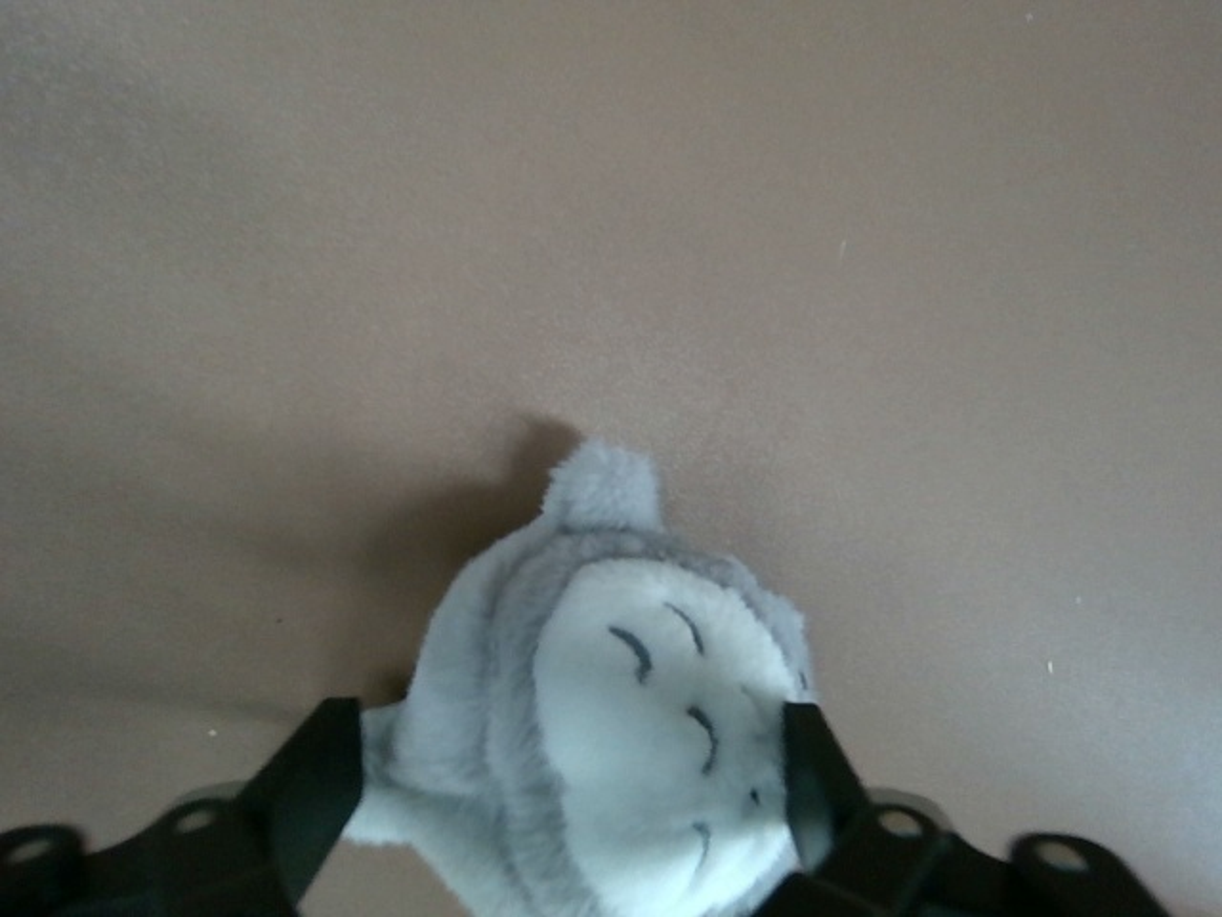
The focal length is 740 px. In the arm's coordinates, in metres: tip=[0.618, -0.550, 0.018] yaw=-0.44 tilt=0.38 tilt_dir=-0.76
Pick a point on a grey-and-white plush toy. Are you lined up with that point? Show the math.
Grey-and-white plush toy: pixel (579, 759)
Going straight down, the gripper lands at: (570, 746)
Error right in the picture ~ -0.006 m
Error up in the picture ~ 0.015 m
Picture right, in the arm's axes = (cos(yaw), sin(yaw)) = (cos(-0.44), sin(-0.44)) = (0.905, -0.426)
Picture up, in the arm's axes = (-sin(yaw), cos(yaw)) = (0.426, 0.905)
Move = error right * picture right + error up * picture up = -0.006 * (0.905, -0.426) + 0.015 * (0.426, 0.905) = (0.001, 0.016) m
New position = tip + move = (0.618, -0.550) + (0.001, 0.016) = (0.619, -0.534) m
Distance to move = sqrt(0.001**2 + 0.016**2) = 0.016 m
Lined up (within 0.02 m)? 0.016 < 0.02, so yes
